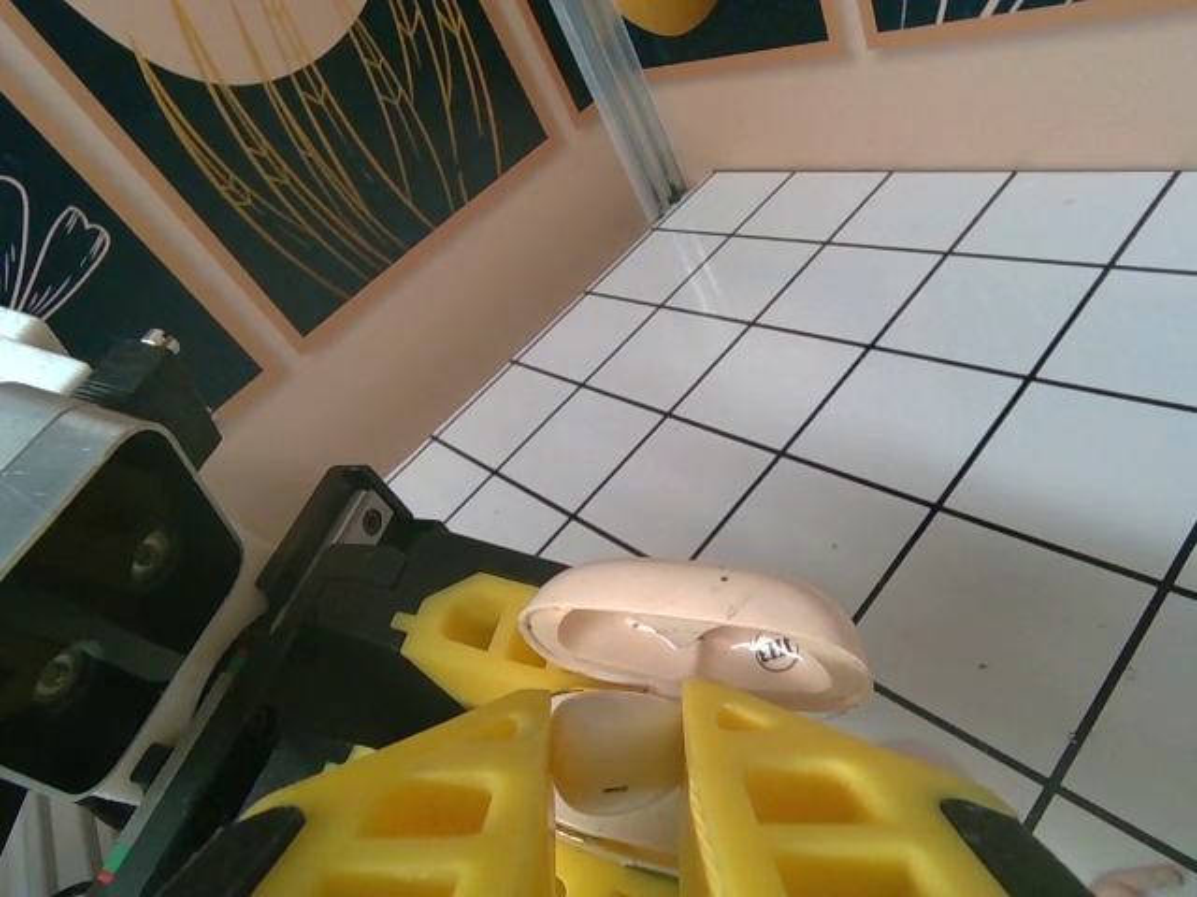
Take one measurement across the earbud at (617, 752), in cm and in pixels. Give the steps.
True size ≈ 1.4 cm
Endpoints: (617, 690), (617, 813)
Size in pixels = 813 − 690 = 123 px
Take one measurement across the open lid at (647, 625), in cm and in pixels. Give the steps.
True size ≈ 4.9 cm
Endpoints: (523, 611), (861, 650)
Size in pixels = √((861 − 523)² + (650 − 611)²) = 340 px
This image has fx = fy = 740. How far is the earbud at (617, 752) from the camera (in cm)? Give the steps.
Distance from the camera = focal length × true size ÷ size in pixels = 740 × 1.4 ÷ 123 = 8.4 cm
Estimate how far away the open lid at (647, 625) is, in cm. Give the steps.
Distance from the camera = focal length × true size ÷ size in pixels = 740 × 4.9 ÷ 340 = 10.7 cm
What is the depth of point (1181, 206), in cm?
44.3
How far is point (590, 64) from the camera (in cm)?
71.7
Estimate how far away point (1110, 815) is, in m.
0.260
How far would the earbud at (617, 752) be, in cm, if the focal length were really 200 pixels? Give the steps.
Distance from the camera = focal length × true size ÷ size in pixels = 200 × 1.4 ÷ 123 = 2.3 cm
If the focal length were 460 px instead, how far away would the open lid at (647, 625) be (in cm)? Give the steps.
Distance from the camera = focal length × true size ÷ size in pixels = 460 × 4.9 ÷ 340 = 6.6 cm
